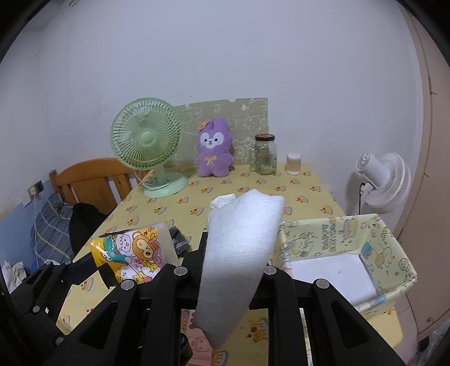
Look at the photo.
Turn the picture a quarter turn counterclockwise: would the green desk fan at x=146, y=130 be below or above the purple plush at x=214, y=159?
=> below
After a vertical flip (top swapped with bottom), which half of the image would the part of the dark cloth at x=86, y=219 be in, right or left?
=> left
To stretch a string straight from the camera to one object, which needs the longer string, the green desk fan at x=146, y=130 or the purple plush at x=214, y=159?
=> the purple plush
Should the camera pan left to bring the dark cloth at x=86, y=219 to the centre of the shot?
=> yes
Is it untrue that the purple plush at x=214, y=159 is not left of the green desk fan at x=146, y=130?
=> no
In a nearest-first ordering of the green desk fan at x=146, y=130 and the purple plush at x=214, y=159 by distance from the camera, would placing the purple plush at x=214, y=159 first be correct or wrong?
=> wrong
